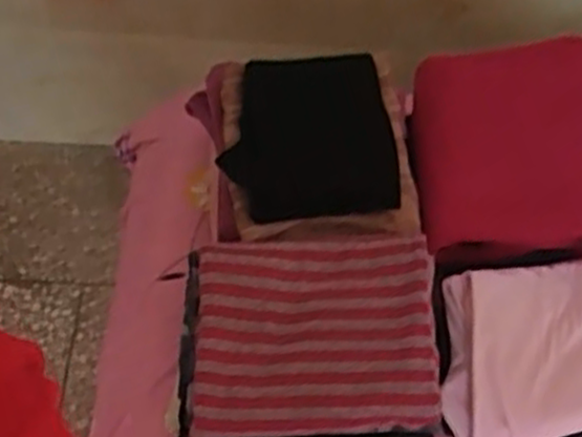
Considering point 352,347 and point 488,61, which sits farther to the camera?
point 488,61

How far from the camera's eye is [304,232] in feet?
2.558

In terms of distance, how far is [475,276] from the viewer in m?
0.796

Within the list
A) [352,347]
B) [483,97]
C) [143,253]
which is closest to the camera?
[352,347]

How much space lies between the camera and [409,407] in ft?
2.209

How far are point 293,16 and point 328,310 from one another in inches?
25.79

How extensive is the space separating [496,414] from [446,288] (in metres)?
0.129

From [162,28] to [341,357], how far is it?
766 mm

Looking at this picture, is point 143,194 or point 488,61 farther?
point 143,194

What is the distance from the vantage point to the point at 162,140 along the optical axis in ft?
3.332

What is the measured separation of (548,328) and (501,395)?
3.15 inches

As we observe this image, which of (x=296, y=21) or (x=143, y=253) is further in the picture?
(x=296, y=21)

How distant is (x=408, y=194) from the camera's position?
2.690ft

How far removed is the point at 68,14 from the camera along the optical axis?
1294 mm

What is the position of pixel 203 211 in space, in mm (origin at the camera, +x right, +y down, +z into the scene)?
(-96, -7, 921)

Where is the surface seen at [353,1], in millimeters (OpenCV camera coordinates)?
(92, -314, 1224)

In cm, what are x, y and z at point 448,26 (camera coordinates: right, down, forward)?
(24.0, -29.2, 128.0)

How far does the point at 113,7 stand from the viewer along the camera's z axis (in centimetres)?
128.0

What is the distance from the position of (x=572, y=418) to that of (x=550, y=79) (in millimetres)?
330

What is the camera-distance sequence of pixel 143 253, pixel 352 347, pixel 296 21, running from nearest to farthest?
pixel 352 347
pixel 143 253
pixel 296 21

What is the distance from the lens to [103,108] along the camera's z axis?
4.756 feet

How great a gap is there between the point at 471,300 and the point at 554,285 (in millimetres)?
89

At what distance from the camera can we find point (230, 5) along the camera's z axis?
1247mm
